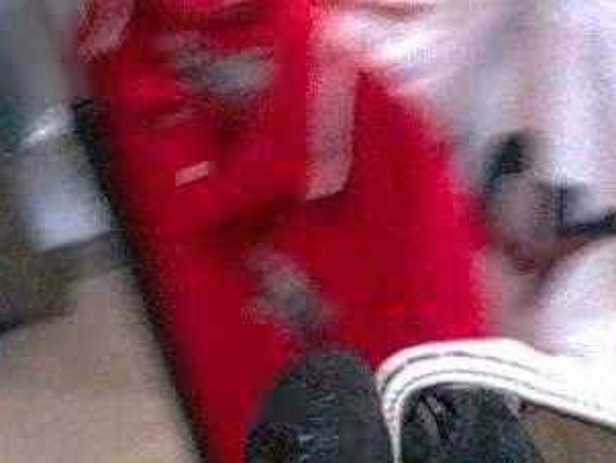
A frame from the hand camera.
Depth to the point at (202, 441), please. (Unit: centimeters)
Somewhere near 69 cm.
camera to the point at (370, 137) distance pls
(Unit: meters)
0.43 m.
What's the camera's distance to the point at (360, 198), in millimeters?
About 454 mm from the camera.
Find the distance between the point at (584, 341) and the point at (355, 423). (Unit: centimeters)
Roughly 41 cm.
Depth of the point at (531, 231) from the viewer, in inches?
Depth: 18 in.
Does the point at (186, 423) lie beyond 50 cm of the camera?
Yep.
